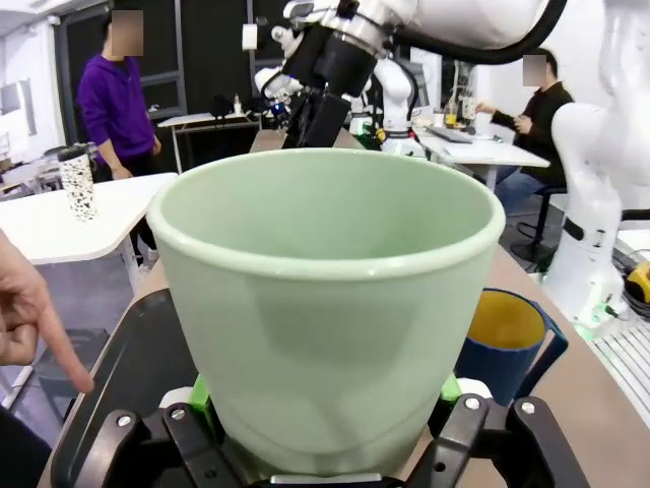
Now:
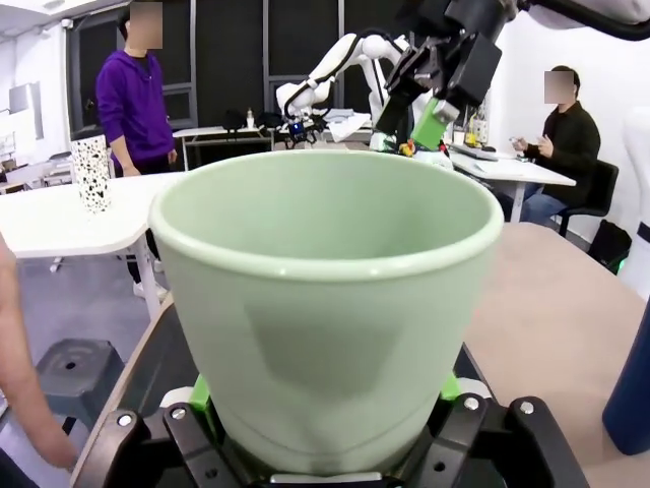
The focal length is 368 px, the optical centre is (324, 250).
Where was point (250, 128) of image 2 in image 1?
[237, 114]
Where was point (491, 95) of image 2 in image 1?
[477, 72]
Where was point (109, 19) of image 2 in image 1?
[94, 14]
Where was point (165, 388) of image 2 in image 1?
[127, 365]
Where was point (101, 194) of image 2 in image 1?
[87, 205]
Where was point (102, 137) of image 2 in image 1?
[85, 152]
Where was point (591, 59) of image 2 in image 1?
[574, 37]
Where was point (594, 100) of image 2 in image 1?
[577, 77]
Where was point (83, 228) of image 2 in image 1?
[74, 236]
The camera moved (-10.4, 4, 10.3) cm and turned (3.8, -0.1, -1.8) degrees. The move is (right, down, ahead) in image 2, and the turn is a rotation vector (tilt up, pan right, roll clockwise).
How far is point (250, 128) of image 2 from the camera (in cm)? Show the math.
Match in image 1: (237, 114)
Lens distortion: too large to triangulate
Estimated depth ≈ 371.5 cm
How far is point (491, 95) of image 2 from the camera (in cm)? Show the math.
Match in image 1: (477, 72)
Lens distortion: too large to triangulate
Estimated depth ≈ 402.8 cm
